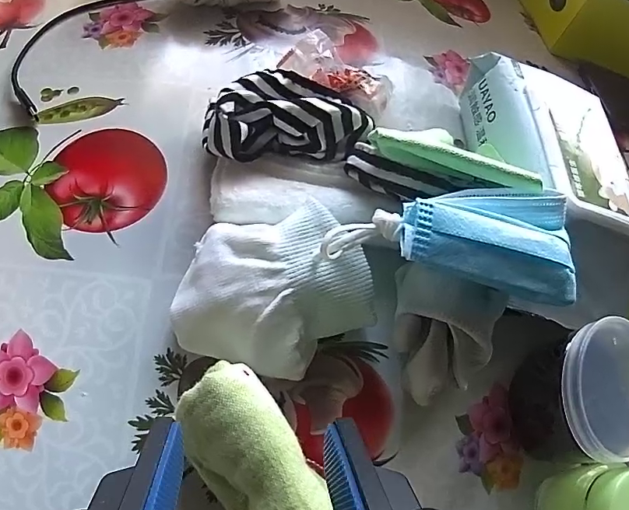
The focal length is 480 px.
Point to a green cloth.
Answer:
(446, 155)

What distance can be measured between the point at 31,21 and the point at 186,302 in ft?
0.815

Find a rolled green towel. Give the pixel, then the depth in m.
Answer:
(263,485), 0.150 m

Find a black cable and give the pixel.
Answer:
(77, 11)

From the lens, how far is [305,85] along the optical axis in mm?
246

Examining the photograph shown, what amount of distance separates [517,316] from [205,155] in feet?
0.649

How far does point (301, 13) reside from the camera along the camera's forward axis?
32.8 centimetres

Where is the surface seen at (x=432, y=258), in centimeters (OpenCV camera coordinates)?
(4.5, 0.1, 18.1)

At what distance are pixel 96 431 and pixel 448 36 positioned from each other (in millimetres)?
373

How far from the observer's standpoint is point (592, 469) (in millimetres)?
193

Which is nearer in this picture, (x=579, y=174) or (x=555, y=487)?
(x=555, y=487)

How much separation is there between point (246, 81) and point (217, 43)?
8.9 centimetres

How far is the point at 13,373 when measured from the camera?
0.619 ft

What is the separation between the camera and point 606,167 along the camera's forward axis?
23.6cm

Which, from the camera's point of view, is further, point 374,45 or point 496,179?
point 374,45

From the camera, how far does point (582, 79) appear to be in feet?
1.279

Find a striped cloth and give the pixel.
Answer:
(282,124)

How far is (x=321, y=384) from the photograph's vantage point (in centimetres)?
22.0

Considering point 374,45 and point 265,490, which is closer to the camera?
point 265,490

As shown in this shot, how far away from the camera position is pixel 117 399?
0.196 metres

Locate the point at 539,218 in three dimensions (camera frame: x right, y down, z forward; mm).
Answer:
(101, -19, 199)
